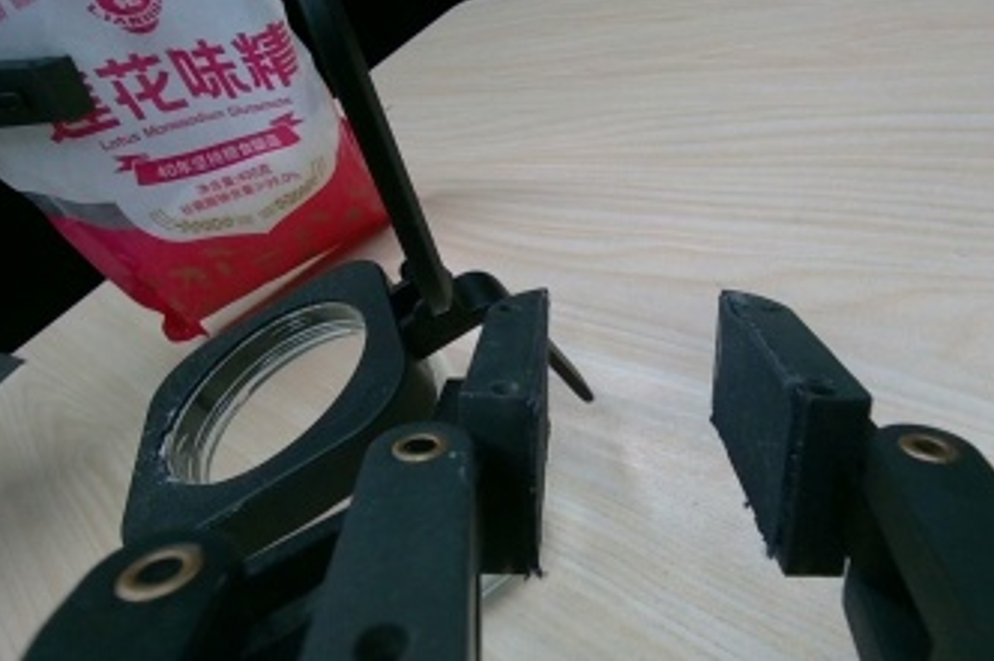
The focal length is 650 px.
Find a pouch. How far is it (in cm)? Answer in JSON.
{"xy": [169, 124], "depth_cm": 27.3}
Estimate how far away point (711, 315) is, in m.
0.236
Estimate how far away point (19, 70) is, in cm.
23.9
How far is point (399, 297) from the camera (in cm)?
16.9
